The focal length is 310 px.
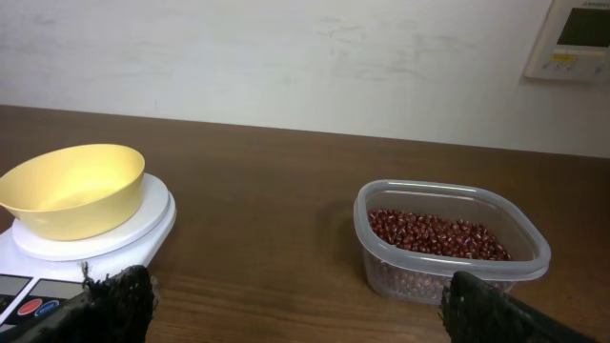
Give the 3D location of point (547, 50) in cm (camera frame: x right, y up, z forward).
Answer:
(40.4, 19.9, 50.4)

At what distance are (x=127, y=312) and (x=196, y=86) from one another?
22.78 inches

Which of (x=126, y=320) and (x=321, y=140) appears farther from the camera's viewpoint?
(x=321, y=140)

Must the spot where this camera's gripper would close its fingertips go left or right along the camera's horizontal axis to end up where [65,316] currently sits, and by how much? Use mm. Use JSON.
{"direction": "left", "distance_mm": 48}

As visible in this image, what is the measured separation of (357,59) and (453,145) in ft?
0.831

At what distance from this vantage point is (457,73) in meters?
0.544

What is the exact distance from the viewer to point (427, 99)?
0.572 m

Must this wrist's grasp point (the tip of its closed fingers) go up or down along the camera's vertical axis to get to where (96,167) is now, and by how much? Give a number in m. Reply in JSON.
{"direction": "up", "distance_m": 0.039}

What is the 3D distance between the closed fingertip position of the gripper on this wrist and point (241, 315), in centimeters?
20.3

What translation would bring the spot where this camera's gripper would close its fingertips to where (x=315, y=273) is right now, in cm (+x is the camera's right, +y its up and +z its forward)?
(1.3, -6.9, 21.8)

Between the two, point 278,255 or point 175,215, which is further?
point 175,215

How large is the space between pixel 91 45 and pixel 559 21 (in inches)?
31.77

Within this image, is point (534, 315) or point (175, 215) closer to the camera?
point (534, 315)

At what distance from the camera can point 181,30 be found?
55.1cm

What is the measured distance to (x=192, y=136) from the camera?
57.4 centimetres

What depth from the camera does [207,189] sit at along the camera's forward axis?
0.432m

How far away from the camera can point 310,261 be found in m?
0.328

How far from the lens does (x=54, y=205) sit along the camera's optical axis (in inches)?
12.37

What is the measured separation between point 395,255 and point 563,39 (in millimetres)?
512

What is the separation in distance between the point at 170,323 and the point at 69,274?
100mm

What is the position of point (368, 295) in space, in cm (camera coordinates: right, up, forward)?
(6.3, -11.9, 29.3)

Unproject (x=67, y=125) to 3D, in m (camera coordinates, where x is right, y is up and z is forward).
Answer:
(-0.453, 0.088, 0.590)

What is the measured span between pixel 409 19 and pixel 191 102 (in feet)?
1.412

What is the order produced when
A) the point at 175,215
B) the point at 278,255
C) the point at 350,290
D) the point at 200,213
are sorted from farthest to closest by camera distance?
the point at 200,213 > the point at 175,215 > the point at 278,255 > the point at 350,290

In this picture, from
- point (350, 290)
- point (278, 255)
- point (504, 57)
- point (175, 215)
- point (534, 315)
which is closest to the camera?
point (534, 315)

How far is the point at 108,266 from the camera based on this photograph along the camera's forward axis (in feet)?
0.908

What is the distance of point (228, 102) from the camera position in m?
0.612
